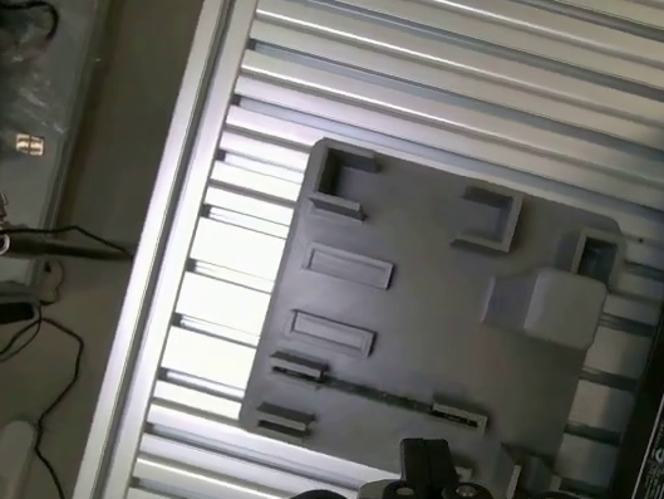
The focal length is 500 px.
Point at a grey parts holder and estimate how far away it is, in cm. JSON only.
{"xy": [383, 347], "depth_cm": 33.5}
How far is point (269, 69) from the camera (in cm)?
34.6
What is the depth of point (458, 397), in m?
0.336
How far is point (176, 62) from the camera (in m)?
1.159
